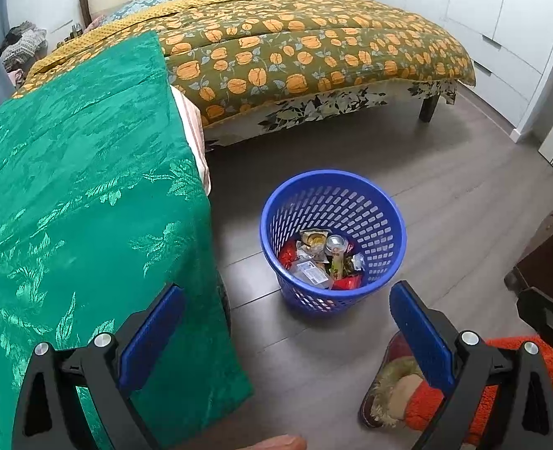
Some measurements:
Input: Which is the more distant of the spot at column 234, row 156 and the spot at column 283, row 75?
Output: the spot at column 234, row 156
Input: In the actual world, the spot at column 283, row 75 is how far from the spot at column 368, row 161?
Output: 498 millimeters
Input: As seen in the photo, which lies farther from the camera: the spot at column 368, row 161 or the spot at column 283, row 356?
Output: the spot at column 368, row 161
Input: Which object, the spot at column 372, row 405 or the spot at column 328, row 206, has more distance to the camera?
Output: the spot at column 328, row 206
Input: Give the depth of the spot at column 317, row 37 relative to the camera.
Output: 502 millimeters
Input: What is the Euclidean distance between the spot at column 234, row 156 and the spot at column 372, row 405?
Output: 847 millimeters
